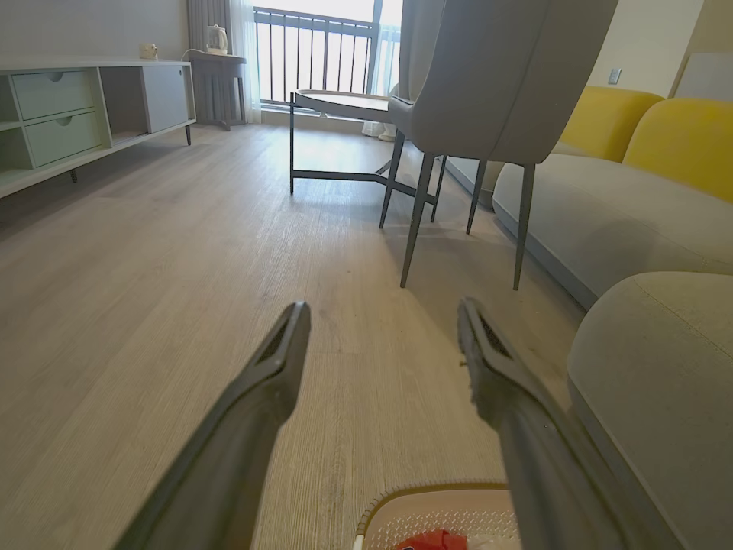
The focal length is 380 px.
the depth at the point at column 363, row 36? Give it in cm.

350.8 centimeters

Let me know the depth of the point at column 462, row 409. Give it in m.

0.764 meters

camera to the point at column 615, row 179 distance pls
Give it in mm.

1190 millimeters

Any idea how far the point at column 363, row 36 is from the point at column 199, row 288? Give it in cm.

339.2 centimeters

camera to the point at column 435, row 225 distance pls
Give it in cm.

167.6 centimeters

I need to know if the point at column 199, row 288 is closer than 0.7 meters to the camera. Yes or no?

no

